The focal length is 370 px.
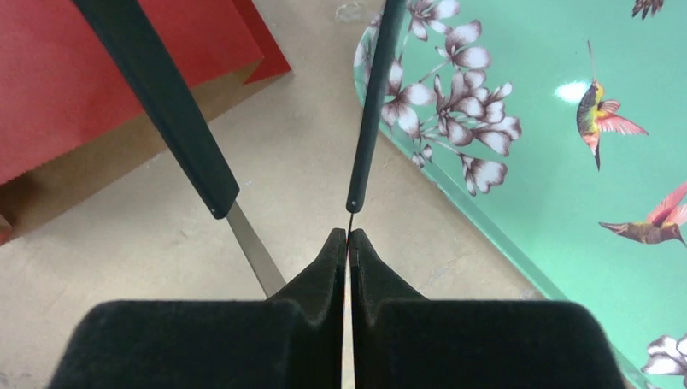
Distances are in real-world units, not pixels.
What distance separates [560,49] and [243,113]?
214 mm

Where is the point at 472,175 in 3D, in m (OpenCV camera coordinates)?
(0.088, -0.013, 0.252)

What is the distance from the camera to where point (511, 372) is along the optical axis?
0.030 meters

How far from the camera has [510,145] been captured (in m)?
0.247

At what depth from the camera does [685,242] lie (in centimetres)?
25.4

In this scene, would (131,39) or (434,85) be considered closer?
(131,39)

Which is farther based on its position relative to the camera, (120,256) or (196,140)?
(120,256)

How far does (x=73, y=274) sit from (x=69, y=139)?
0.168 meters

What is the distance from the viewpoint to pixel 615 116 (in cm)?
24.2

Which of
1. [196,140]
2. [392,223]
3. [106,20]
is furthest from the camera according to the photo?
[392,223]

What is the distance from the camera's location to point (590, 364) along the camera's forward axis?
3.0cm

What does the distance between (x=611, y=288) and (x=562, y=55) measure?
0.171 m

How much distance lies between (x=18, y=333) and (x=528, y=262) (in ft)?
1.268

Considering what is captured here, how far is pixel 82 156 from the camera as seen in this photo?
0.260m

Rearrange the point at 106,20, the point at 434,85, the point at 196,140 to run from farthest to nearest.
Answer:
the point at 434,85 > the point at 196,140 > the point at 106,20

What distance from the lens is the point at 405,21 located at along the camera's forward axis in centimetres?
23.6

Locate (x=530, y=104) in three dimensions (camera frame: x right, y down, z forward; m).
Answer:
(0.125, -0.060, 0.242)

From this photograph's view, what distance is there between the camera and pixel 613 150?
0.245 meters

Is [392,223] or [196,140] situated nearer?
[196,140]

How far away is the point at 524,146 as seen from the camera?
24.7cm

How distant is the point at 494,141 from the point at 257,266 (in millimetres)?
188

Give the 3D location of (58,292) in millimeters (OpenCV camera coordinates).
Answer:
(-214, 74, 278)

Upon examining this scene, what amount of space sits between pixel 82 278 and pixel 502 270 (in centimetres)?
31.1
